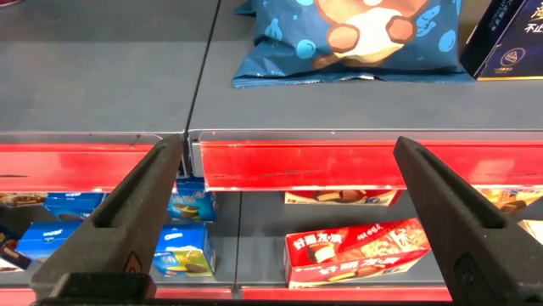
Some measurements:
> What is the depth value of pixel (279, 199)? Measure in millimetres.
Pixel (279, 199) is at a depth of 627 millimetres.
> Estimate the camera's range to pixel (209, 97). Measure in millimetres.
The camera sees pixel (209, 97) at a depth of 233 millimetres.
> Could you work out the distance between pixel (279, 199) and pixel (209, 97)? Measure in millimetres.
distance from pixel (279, 199) to pixel (209, 97) is roughly 430 millimetres
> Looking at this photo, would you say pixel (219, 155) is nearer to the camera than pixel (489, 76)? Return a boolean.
True
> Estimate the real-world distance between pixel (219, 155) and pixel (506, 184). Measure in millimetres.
The direct distance between pixel (219, 155) and pixel (506, 184) works out to 228 millimetres.
